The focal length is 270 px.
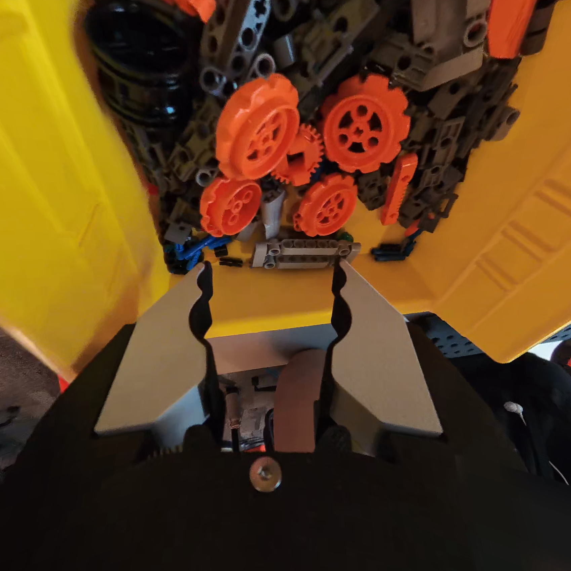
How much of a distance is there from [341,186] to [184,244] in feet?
0.329

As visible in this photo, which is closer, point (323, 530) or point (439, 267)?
point (323, 530)

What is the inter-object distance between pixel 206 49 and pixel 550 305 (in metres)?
0.192

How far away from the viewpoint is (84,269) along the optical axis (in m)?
0.081

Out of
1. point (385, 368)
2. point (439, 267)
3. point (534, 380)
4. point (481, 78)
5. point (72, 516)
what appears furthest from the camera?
point (534, 380)

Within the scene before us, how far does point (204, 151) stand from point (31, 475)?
0.109m

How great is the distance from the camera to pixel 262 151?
0.111m

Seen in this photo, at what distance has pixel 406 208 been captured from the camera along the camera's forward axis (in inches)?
7.37

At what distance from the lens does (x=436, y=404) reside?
67mm

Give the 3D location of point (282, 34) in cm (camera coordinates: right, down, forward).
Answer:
(-0.2, -9.4, 10.1)

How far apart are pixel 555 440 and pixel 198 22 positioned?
51.5 centimetres

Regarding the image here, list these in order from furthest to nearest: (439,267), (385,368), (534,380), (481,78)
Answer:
(534,380)
(439,267)
(481,78)
(385,368)

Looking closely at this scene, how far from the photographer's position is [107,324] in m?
0.095

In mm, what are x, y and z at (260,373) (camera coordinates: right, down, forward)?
(-195, 650, 1982)

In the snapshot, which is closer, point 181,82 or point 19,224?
point 19,224

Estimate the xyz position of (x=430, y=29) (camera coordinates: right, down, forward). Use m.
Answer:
(0.054, -0.096, 0.104)

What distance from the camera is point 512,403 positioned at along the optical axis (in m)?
0.367

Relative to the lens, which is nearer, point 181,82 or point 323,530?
point 323,530

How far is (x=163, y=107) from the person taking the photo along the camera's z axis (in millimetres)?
91

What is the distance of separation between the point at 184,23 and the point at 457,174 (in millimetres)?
155

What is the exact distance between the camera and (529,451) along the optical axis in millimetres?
340

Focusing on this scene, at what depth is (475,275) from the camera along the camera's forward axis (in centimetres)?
17.5

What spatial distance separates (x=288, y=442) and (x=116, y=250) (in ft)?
0.751
